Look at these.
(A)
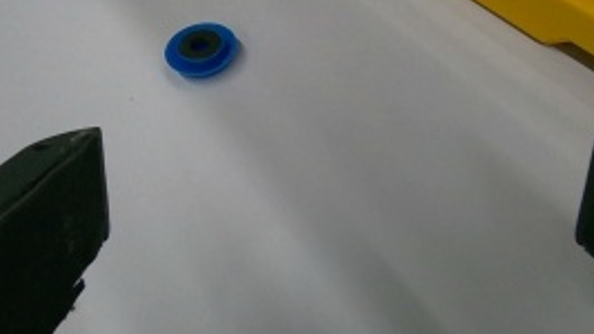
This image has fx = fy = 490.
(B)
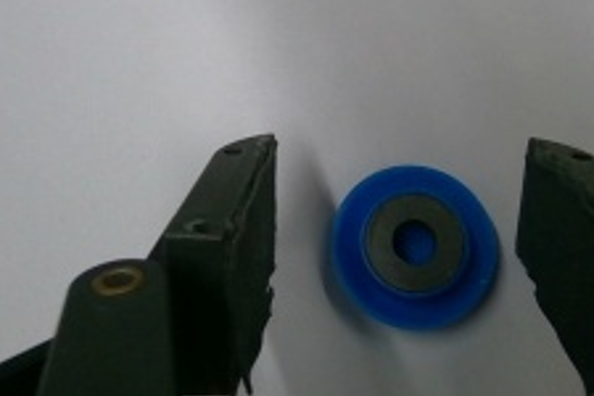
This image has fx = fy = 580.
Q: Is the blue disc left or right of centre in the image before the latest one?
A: left
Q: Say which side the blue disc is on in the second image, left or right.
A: right
